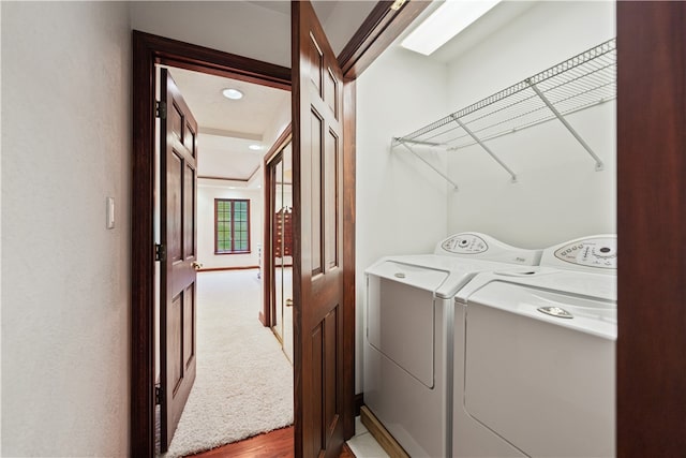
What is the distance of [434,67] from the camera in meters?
2.21

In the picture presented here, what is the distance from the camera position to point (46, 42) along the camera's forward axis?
77 centimetres

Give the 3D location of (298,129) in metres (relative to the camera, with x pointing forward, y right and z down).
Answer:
(1.02, -0.15, -0.35)

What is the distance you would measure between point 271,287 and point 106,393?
2.44 meters

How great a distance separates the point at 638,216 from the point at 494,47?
81.2 inches

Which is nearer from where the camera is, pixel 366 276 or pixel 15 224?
pixel 15 224

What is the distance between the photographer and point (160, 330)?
1619mm

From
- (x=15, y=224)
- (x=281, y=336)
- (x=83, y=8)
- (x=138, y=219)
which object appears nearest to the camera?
(x=15, y=224)

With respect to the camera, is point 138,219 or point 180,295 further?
point 180,295

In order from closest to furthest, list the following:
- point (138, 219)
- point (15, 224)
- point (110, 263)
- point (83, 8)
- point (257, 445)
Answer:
1. point (15, 224)
2. point (83, 8)
3. point (110, 263)
4. point (138, 219)
5. point (257, 445)

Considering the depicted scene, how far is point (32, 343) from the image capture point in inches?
27.2

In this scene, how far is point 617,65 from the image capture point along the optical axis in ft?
1.25

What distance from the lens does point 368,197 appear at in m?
1.93

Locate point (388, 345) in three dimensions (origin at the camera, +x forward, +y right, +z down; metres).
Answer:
(1.62, 0.25, 0.65)

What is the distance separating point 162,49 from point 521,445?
2.25 meters

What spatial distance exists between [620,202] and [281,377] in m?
2.58

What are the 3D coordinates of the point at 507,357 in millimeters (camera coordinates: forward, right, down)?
(1011, 567, 443)

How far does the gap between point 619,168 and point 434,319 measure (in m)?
1.03

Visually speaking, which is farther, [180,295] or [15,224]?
[180,295]

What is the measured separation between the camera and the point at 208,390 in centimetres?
223

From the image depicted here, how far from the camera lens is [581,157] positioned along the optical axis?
151cm

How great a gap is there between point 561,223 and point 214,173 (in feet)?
24.0

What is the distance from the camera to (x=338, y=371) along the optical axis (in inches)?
61.9
